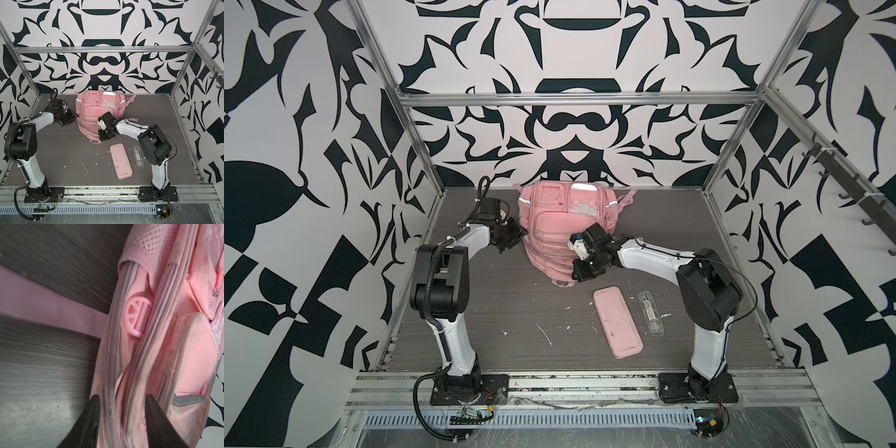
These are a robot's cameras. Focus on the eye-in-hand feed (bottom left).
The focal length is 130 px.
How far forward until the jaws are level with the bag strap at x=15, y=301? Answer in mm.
31
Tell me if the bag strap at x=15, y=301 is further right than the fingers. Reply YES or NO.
NO
